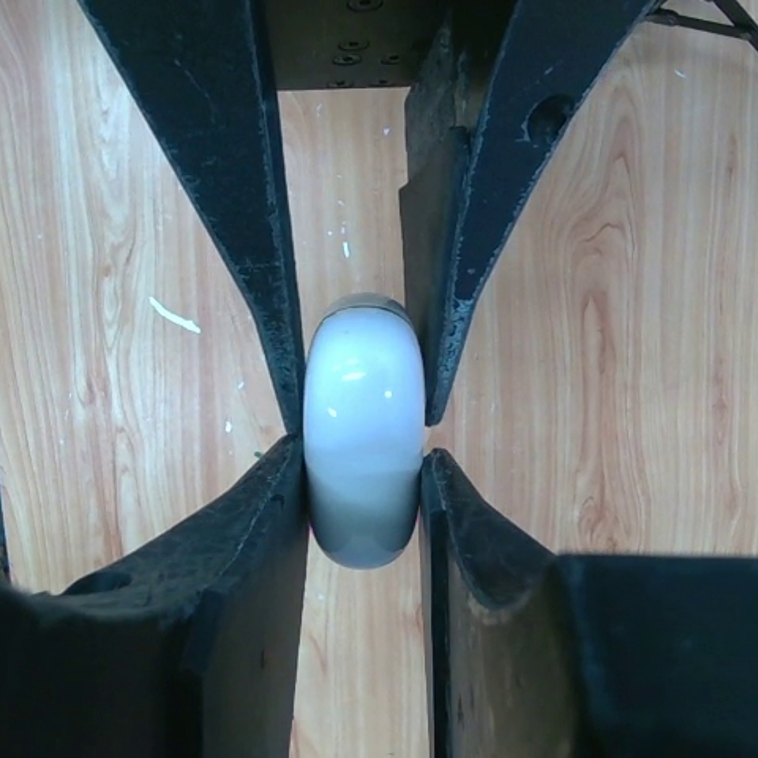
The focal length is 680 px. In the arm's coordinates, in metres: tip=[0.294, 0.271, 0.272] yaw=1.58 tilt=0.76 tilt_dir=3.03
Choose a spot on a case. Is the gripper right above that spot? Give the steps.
Case: at (362, 428)
Spot straight below the gripper: (365, 457)
Offset right in the image ≈ -0.003 m
Offset up in the image ≈ 0.013 m
Image right, in the arm's axes = (cos(yaw), sin(yaw)) = (cos(1.58), sin(1.58)) = (-0.009, 1.000)
Image up, in the arm's axes = (-sin(yaw), cos(yaw)) = (-1.000, -0.009)
Move = offset right * image right + offset up * image up = -0.003 * (-0.009, 1.000) + 0.013 * (-1.000, -0.009) = (-0.013, -0.003) m
Target = tip + move = (0.294, 0.271) + (-0.013, -0.003) = (0.281, 0.268) m
Length of the move = sqrt((-0.013)^2 + (-0.003)^2) = 0.013 m
Lined up (within 0.02 m)? 0.013 < 0.02, so yes
